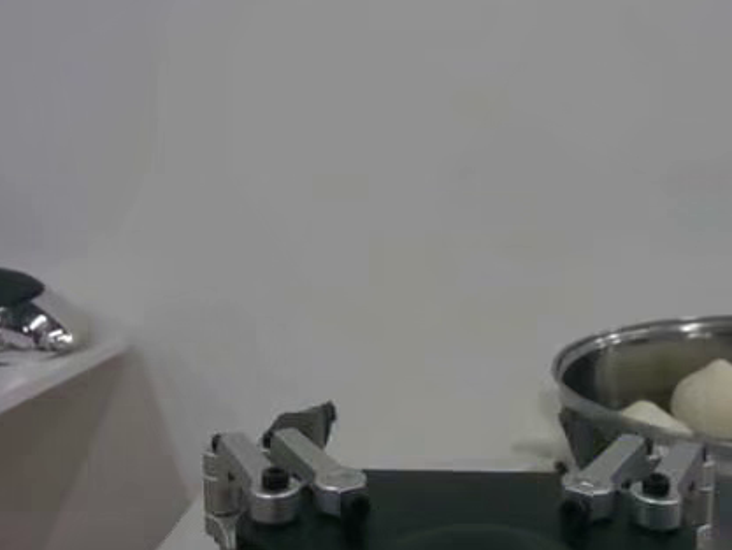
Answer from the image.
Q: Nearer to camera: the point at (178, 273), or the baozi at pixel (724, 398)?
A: The baozi at pixel (724, 398).
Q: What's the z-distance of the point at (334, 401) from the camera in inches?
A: 29.5 in.
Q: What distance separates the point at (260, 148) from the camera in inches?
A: 28.0 in.
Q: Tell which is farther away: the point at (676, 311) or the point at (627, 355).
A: The point at (676, 311).
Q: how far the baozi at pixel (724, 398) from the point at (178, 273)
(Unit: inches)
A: 24.2 in.
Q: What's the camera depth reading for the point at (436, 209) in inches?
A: 27.3 in.
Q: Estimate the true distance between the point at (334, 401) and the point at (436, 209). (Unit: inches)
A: 10.9 in.
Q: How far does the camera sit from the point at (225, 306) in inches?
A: 29.4 in.
